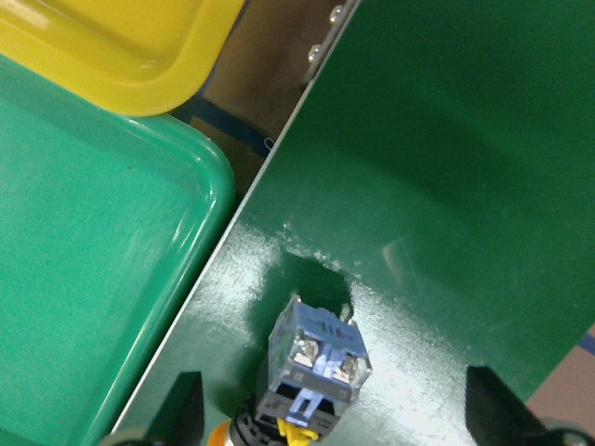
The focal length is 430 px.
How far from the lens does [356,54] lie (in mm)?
146

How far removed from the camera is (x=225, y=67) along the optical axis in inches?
8.36

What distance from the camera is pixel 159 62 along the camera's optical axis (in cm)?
20.0

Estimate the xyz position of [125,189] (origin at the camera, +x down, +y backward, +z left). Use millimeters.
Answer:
(-18, -227, 91)

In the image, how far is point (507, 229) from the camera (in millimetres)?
166

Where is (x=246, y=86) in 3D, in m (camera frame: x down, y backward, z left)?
(-0.068, -0.215, 0.026)

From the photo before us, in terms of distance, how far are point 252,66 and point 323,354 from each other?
5.55 inches

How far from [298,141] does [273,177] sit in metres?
0.02

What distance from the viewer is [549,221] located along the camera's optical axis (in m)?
0.17

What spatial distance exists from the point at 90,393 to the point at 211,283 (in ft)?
0.51

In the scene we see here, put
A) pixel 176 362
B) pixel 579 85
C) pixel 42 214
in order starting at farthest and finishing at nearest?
pixel 42 214, pixel 176 362, pixel 579 85

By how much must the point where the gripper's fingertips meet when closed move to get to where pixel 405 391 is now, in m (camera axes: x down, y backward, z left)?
(0.015, -0.027, -0.034)

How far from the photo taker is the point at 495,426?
12.3 cm

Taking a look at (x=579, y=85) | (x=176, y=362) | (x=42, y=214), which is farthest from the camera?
(x=42, y=214)

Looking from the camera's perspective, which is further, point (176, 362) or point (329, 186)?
point (176, 362)

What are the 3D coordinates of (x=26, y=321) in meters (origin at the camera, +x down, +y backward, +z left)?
(0.056, -0.248, 0.157)

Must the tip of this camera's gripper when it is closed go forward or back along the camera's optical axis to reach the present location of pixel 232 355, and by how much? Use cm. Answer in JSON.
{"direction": "forward", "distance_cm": 2.1}

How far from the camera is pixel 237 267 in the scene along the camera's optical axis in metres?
0.17

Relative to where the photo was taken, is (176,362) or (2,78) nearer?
(176,362)

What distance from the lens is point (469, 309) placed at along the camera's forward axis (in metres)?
0.18

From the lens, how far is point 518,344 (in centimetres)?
18.1

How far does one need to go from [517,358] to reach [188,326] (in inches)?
5.46

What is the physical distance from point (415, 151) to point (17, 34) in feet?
0.55

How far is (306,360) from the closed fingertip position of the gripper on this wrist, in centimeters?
1.6

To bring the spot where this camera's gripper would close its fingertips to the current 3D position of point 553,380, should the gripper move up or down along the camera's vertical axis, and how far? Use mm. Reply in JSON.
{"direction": "down", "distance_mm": 42}

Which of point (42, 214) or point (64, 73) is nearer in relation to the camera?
point (64, 73)

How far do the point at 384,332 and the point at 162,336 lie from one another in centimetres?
12.0
